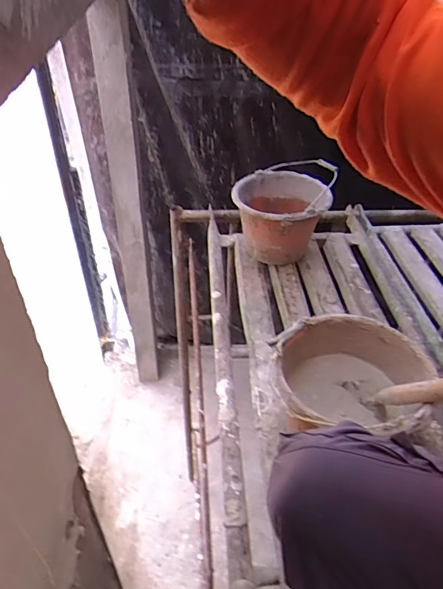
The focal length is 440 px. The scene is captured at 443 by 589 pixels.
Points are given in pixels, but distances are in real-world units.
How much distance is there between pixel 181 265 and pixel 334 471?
1.33 metres

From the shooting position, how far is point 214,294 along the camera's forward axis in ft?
3.91

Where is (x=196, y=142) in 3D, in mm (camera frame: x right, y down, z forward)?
(-144, -893, 2574)

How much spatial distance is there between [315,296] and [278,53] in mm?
972

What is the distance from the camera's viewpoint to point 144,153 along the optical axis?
2.62m

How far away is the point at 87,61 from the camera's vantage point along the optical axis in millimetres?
2364

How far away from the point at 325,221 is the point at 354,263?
0.24 m

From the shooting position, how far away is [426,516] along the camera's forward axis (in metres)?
0.40

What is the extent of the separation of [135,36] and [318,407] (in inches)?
90.15

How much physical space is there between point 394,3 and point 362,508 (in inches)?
15.50

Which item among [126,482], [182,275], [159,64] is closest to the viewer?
[182,275]

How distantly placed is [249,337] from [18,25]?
759 mm

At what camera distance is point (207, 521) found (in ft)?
4.62

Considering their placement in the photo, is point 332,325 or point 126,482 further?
point 126,482

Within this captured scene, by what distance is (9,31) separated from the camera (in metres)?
0.57

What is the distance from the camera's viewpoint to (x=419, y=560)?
38.7cm

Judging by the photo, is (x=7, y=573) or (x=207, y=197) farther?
(x=207, y=197)

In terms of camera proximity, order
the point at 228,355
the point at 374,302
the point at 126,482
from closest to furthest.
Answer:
the point at 228,355 → the point at 374,302 → the point at 126,482

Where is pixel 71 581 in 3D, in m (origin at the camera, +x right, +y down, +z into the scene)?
(-0.269, 0.516, 0.779)

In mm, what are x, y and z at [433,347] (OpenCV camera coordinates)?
(526, 130, 1096)

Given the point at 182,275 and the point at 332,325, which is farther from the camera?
the point at 182,275

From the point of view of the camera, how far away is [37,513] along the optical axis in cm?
61.3

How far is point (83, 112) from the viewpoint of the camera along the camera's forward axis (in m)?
2.55
